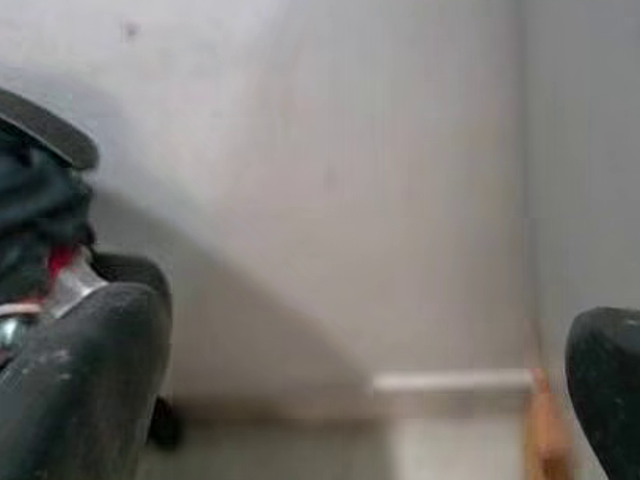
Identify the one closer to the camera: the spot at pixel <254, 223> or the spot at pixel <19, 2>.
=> The spot at pixel <19, 2>
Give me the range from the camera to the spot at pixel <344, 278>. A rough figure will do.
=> 34 in
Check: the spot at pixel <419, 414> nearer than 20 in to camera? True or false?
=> False
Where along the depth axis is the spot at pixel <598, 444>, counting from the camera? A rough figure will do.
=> 3 in
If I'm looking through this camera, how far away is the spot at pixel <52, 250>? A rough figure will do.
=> 24 in
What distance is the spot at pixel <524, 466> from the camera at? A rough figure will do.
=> 35 in
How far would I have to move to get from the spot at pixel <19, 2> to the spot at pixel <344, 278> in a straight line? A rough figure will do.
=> 20 in
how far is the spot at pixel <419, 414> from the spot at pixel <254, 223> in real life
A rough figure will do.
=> 16 in
